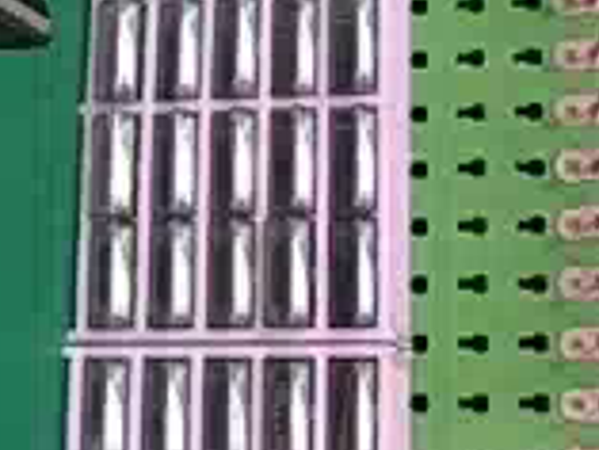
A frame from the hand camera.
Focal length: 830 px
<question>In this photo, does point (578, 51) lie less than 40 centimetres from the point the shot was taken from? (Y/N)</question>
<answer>N</answer>
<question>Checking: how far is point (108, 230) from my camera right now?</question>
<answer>59.8 centimetres</answer>
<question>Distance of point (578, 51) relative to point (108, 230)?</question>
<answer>41.9 centimetres</answer>
